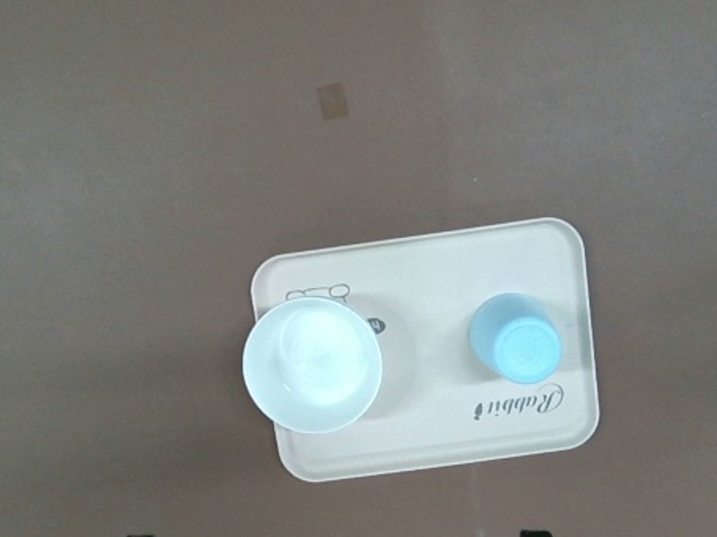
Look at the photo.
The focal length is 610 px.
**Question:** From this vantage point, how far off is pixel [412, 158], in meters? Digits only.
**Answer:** 0.557

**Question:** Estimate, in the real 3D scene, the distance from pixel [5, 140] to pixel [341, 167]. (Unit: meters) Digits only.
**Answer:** 0.307

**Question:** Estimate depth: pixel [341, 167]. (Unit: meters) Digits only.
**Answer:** 0.561

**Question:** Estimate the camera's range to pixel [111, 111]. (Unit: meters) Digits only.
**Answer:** 0.567

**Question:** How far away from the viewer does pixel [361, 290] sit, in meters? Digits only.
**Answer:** 0.567

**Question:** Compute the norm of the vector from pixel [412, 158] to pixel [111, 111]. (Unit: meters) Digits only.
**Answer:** 0.274

